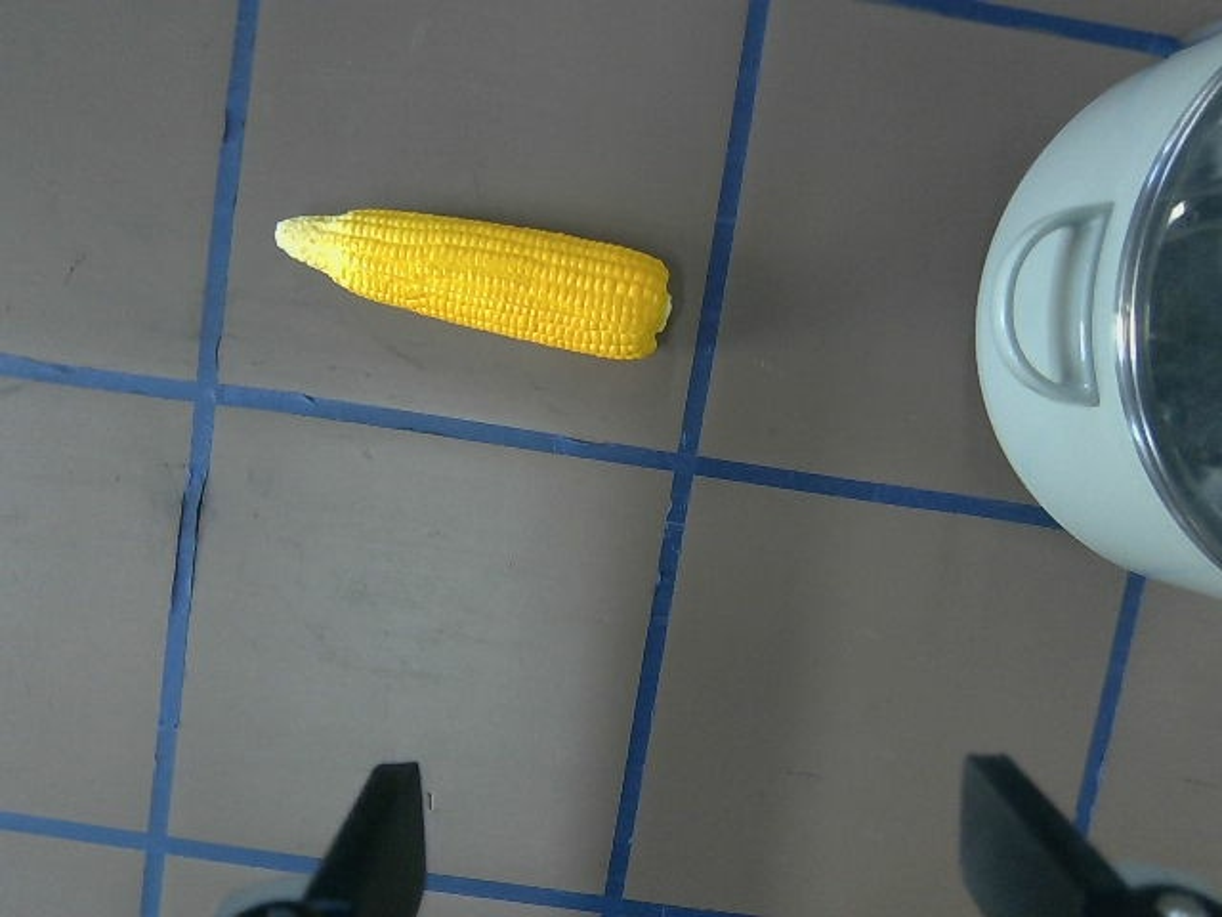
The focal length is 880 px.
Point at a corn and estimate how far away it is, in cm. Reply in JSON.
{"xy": [487, 285], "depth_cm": 38.9}
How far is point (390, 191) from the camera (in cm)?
42.8
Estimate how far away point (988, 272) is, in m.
0.400
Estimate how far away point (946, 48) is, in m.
0.425
